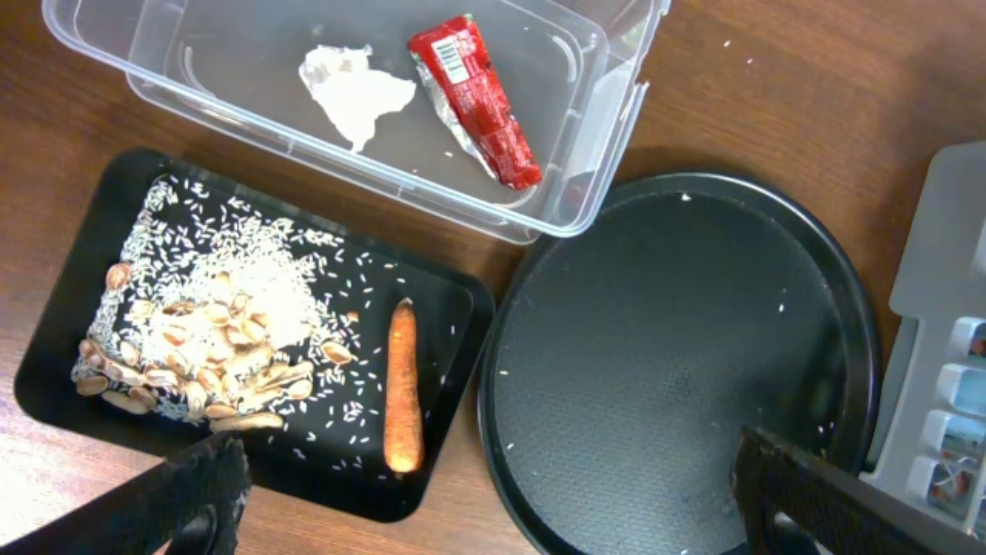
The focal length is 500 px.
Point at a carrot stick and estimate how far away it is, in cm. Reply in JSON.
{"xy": [402, 383], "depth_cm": 36.9}
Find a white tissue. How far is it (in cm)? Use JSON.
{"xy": [355, 90], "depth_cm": 33.9}
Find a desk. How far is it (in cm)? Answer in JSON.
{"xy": [771, 93], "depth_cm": 45.1}
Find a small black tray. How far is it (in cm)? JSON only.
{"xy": [63, 333], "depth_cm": 33.8}
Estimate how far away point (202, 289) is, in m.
0.360
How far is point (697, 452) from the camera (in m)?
0.436
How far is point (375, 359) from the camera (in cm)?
38.4
